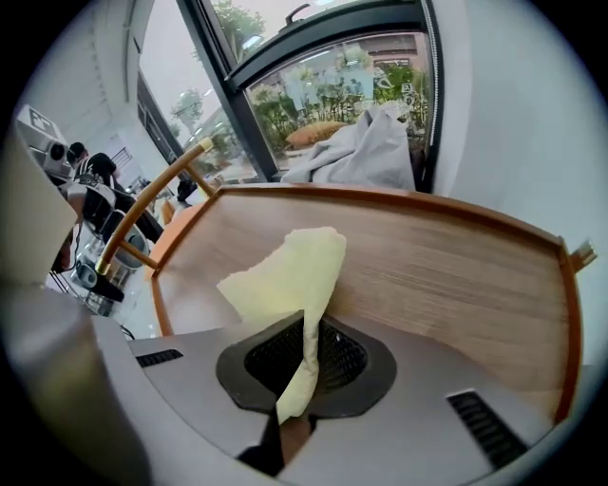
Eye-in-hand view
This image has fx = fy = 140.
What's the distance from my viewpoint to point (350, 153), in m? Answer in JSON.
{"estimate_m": 0.391}

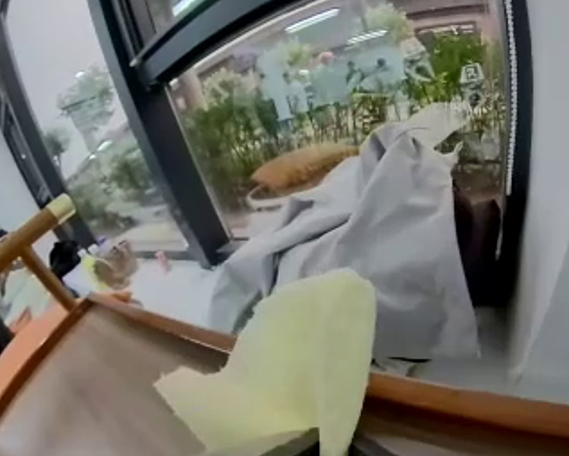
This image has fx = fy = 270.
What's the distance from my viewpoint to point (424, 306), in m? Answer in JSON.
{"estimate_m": 0.236}

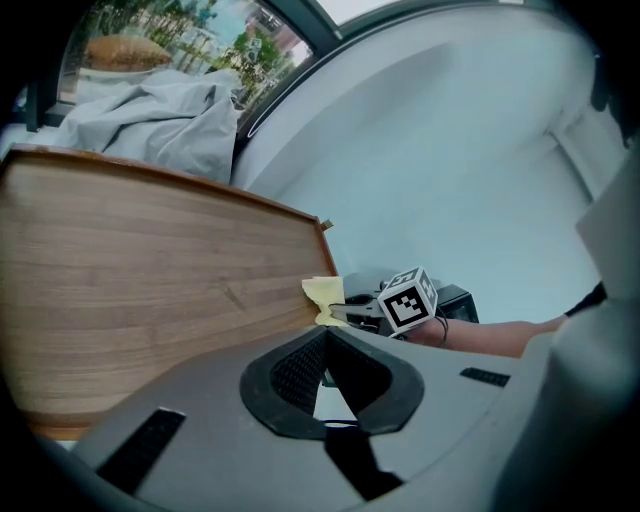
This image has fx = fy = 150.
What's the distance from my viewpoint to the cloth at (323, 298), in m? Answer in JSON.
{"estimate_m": 0.297}

